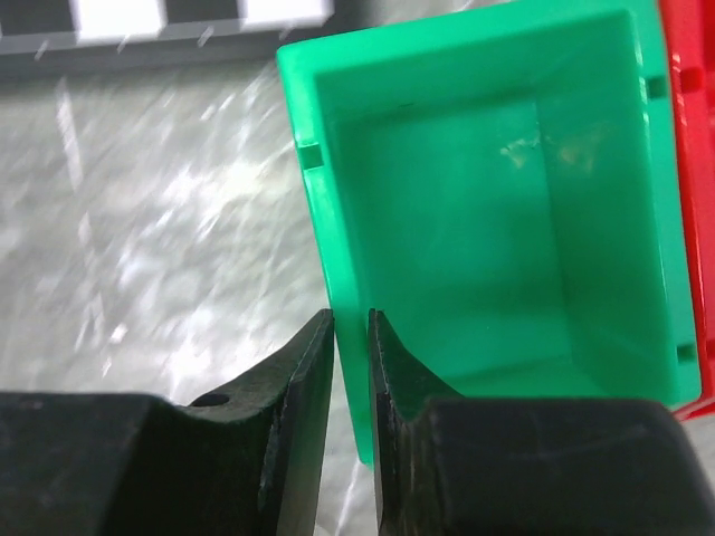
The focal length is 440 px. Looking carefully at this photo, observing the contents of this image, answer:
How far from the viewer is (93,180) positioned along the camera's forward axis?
0.21m

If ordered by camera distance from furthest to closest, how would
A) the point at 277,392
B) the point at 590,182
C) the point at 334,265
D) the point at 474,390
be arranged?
the point at 474,390 → the point at 590,182 → the point at 334,265 → the point at 277,392

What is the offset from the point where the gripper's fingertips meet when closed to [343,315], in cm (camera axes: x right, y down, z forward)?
(-0.2, -0.1, 0.3)

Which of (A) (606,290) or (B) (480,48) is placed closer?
(B) (480,48)

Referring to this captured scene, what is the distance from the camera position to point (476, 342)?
0.21m

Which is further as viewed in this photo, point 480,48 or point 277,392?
point 480,48

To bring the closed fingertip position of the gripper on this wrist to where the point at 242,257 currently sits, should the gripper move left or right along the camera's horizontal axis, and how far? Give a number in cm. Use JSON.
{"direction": "left", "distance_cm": 5.7}

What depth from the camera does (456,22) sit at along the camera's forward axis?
0.15 meters

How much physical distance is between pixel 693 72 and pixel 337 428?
21.8 centimetres

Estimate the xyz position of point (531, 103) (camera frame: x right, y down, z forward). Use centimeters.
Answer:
(7.8, -7.7, 20.7)

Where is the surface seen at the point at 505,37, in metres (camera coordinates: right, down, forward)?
(0.047, -0.078, 0.148)

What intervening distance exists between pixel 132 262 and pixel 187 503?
0.688 feet

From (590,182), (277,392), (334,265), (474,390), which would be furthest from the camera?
(474,390)

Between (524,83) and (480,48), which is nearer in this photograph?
(480,48)

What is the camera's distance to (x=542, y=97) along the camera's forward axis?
7.89 inches

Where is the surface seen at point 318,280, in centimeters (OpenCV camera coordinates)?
(-2.4, 0.8, 22.3)

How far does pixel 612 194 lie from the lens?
0.573 feet

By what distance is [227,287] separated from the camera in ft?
0.73

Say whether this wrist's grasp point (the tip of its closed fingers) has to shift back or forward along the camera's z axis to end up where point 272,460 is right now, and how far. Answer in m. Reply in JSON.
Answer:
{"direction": "back", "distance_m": 0.093}

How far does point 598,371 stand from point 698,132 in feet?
0.35

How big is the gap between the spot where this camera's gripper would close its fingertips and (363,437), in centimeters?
4.5

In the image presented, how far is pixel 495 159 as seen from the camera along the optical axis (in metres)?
0.21

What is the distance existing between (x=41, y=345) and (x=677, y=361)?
29.1 centimetres

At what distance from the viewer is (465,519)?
2.8cm

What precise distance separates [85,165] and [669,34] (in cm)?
25.4

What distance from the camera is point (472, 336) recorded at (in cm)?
21.5

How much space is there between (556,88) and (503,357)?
4.99 inches
